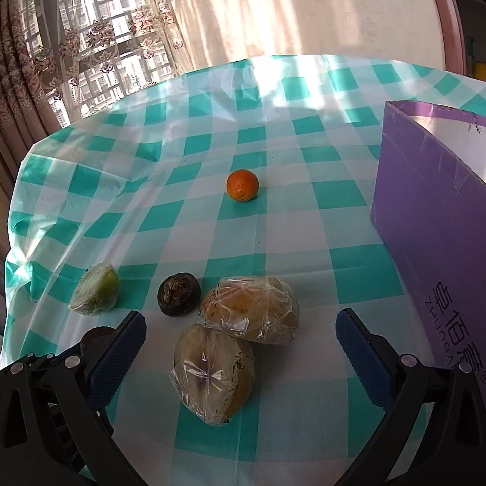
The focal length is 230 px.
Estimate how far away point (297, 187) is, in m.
0.268
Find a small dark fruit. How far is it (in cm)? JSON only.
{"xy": [179, 292], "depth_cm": 17.5}
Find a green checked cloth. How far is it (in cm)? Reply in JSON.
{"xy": [127, 188], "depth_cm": 39.4}
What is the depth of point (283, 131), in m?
0.396
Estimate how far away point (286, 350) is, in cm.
14.4
